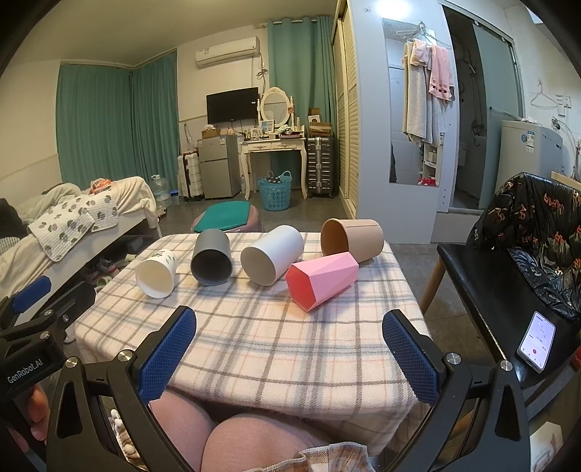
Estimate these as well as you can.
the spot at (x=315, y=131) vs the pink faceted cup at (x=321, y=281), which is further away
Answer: The spot at (x=315, y=131).
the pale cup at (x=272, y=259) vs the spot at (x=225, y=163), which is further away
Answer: The spot at (x=225, y=163).
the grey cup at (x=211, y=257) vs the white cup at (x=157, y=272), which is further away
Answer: The grey cup.
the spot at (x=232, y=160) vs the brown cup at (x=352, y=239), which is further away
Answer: The spot at (x=232, y=160).
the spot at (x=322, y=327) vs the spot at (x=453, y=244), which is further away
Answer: The spot at (x=453, y=244).
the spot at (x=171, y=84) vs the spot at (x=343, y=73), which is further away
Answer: The spot at (x=171, y=84).
